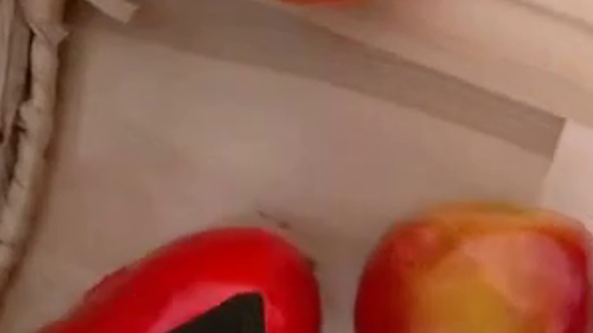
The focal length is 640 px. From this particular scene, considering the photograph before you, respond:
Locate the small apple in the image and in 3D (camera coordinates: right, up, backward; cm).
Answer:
(480,322), at (3.8, -3.2, -12.7)

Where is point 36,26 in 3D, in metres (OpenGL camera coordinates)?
(-0.069, 0.038, -0.196)

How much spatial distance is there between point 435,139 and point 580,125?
4.3 centimetres

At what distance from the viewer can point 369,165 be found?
0.618 feet

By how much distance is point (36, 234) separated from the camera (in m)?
0.207

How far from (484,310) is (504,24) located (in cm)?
9.1

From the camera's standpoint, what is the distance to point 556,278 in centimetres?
12.7

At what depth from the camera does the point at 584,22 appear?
0.177m

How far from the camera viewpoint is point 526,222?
134 mm

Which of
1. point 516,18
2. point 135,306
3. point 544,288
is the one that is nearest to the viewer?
point 544,288

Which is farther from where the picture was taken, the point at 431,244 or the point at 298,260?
the point at 298,260

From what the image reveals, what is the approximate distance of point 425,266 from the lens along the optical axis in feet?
0.438

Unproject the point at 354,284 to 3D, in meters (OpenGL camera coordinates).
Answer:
(0.018, -0.035, -0.190)

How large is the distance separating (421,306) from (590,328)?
3.8 cm

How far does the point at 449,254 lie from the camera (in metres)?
0.132

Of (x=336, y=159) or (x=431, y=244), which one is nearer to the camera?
(x=431, y=244)

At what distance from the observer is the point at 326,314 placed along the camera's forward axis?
19.2 centimetres

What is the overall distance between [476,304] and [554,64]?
8.6cm
